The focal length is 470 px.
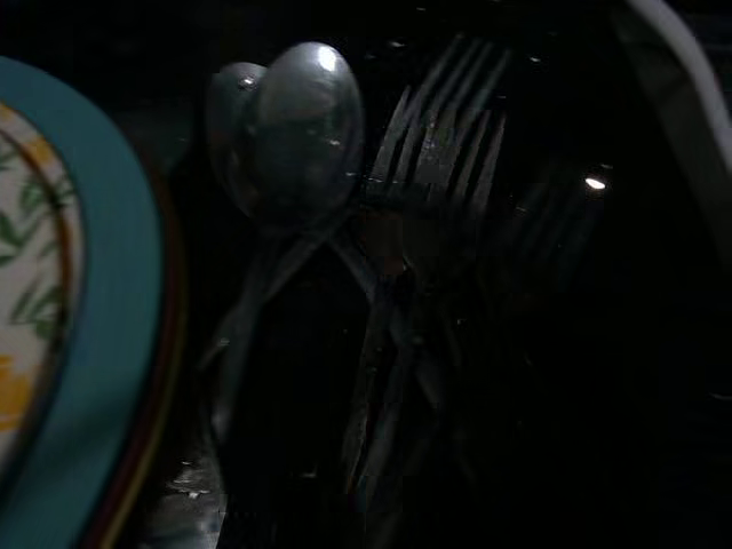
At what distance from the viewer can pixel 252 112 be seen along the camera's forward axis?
143 mm

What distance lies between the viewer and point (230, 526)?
92 millimetres

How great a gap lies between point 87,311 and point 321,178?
6.9cm

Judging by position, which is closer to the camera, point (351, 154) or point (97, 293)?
point (97, 293)

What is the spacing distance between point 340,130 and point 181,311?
70 mm

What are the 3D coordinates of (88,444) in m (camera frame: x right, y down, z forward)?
(-0.055, 0.034, 0.091)

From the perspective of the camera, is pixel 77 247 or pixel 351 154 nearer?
pixel 77 247

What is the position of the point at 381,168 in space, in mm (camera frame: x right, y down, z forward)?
(4, -33, 149)

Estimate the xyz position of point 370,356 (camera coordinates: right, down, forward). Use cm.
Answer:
(0.0, 1.8, 10.3)

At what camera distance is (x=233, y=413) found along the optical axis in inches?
3.86

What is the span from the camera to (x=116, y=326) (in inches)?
4.02

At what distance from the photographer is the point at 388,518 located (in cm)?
9.1

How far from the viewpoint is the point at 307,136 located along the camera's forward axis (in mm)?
138

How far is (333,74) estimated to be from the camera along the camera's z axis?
0.469ft

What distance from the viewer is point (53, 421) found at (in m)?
0.09

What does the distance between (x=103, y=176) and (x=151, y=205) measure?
16mm

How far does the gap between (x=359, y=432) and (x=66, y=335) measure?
6.7 centimetres

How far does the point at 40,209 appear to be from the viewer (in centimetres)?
11.5

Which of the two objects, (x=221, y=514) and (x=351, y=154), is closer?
(x=221, y=514)

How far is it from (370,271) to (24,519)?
0.268ft

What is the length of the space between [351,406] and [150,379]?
4.3 cm
